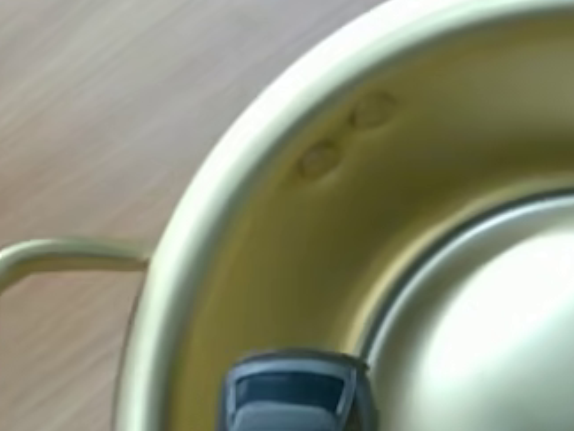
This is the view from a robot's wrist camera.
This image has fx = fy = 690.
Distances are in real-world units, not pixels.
Pixel <139, 148> and pixel <323, 369> sit about 0.175 m from each other.
Pixel <399, 293> and pixel <202, 282> sit about 0.058 m from each other.
Pixel <234, 327> and pixel <137, 188> sit about 0.116 m from each other.
Relative to the camera, pixel <323, 369> sits at a depth of 0.108 m.
The estimated depth of pixel <447, 20> from the camera is 0.132 m.
